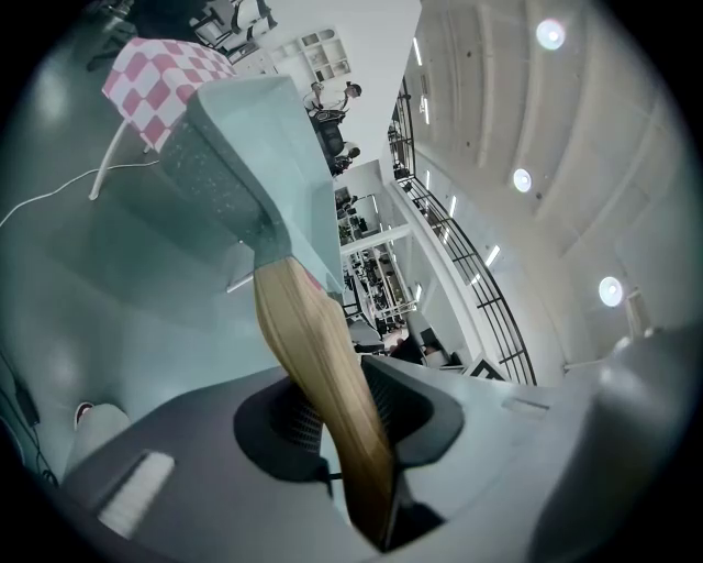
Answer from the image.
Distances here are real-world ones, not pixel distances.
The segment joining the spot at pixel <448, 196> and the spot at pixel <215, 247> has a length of 9.07 meters.
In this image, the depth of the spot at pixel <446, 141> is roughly 5.47 meters.
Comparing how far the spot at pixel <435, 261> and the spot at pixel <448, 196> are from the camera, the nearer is the spot at pixel <435, 261>.
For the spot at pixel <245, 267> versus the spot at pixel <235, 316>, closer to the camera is the spot at pixel <235, 316>.
